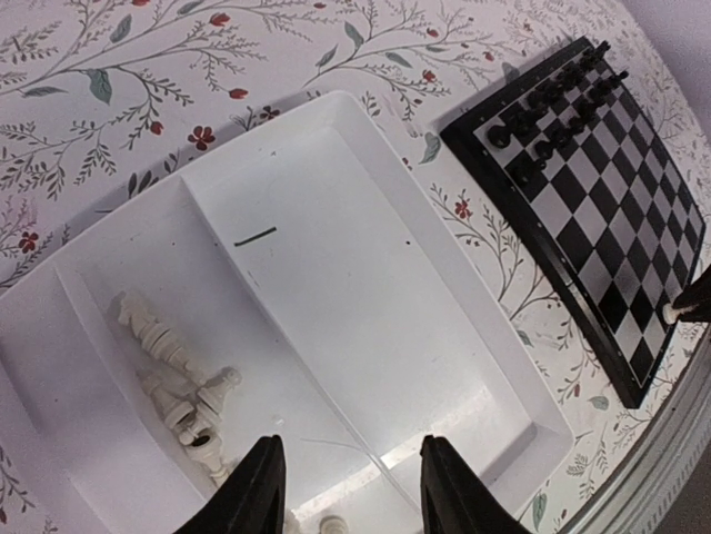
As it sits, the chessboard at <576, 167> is 2.6 cm tall.
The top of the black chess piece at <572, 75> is 2.3 cm above the tabletop.
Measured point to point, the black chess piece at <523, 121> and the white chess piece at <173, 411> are 29.8 cm apart.
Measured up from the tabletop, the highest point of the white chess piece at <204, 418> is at 1.5 cm.
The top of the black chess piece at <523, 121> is 3.2 cm above the tabletop.
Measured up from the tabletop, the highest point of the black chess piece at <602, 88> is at 2.2 cm.
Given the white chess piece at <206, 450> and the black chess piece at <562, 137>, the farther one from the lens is the black chess piece.
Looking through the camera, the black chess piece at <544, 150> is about 25.2 cm away.
